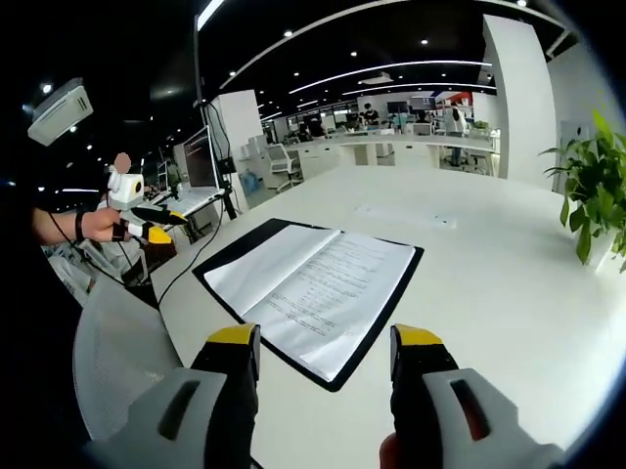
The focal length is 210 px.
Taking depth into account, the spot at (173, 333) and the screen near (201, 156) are 624 millimeters apart.
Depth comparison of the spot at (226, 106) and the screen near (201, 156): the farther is the spot at (226, 106).
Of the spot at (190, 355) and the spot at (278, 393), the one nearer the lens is the spot at (278, 393).
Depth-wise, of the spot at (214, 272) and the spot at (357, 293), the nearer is the spot at (357, 293).
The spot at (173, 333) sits 292 millimeters from the camera.
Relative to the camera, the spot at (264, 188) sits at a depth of 3936 millimeters.
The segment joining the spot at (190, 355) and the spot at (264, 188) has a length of 3986 millimeters.
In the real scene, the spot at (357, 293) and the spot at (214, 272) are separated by 342 millimeters, point to point.
